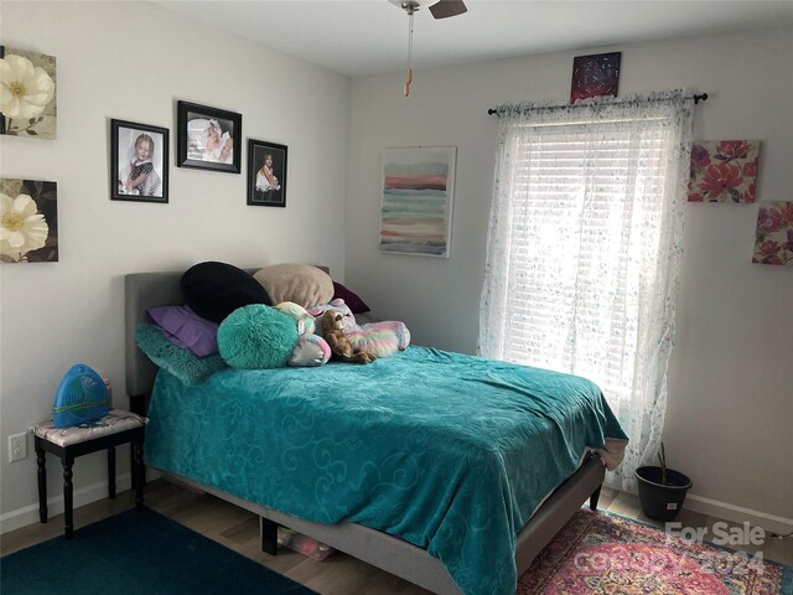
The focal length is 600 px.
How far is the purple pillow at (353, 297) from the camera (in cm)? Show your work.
Endpoints: (332, 282), (369, 311)
Physical size ≈ 31.5 cm
Apparent size = sqrt((369 - 332)^2 + (311 - 282)^2) = 47 px
Depth = focal length * physical size / apparent size = 600 * 31.5 / 47 = 402.1 cm
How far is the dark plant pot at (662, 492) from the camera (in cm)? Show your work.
Endpoints: (637, 484), (692, 484)
Physical size ≈ 29.4 cm
Apparent size = 692 - 637 = 55 px
Depth = focal length * physical size / apparent size = 600 * 29.4 / 55 = 320.7 cm
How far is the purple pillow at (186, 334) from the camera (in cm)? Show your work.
Endpoints: (147, 310), (217, 352)
Physical size ≈ 41.5 cm
Apparent size = sqrt((217 - 147)^2 + (352 - 310)^2) = 82 px
Depth = focal length * physical size / apparent size = 600 * 41.5 / 82 = 303.7 cm
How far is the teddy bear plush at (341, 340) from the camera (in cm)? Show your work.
Endpoints: (324, 311), (366, 364)
Physical size ≈ 36.8 cm
Apparent size = sqrt((366 - 324)^2 + (364 - 311)^2) = 68 px
Depth = focal length * physical size / apparent size = 600 * 36.8 / 68 = 324.7 cm
